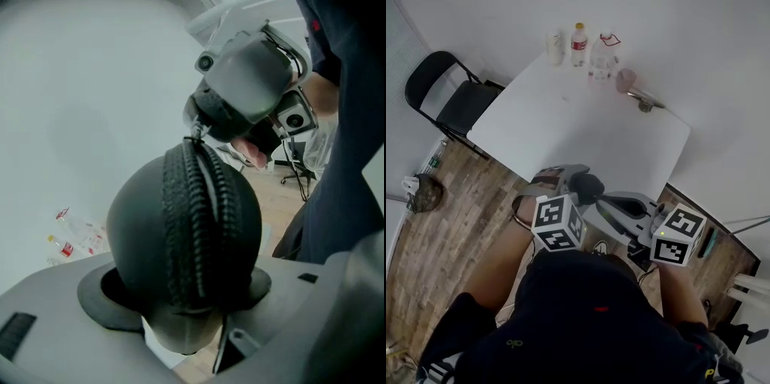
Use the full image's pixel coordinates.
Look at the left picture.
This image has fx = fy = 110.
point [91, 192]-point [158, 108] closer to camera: point [91, 192]
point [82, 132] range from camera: 32.0 centimetres
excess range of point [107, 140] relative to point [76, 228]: 8.5 centimetres
